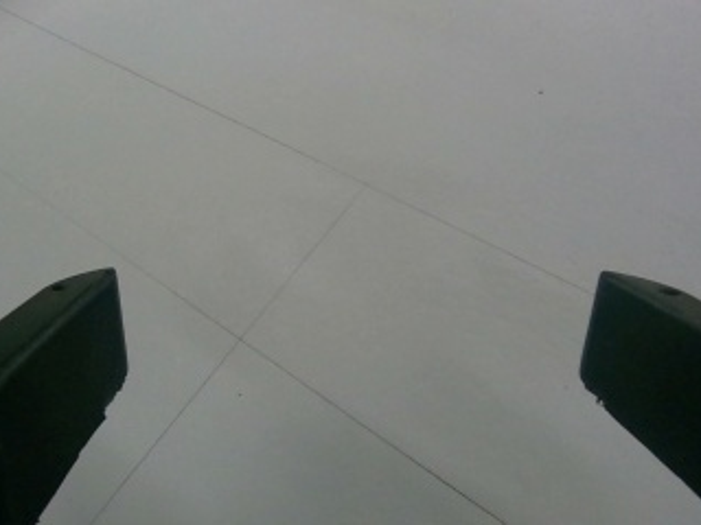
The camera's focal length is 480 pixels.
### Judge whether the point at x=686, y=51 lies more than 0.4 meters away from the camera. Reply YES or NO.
NO.

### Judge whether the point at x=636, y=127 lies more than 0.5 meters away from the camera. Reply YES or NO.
NO.

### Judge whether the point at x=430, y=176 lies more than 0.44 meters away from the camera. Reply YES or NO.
NO.

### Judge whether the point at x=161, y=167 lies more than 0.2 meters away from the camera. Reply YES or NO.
YES.

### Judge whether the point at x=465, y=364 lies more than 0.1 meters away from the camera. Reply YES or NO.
YES.

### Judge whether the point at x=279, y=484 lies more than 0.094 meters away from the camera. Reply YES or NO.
YES.

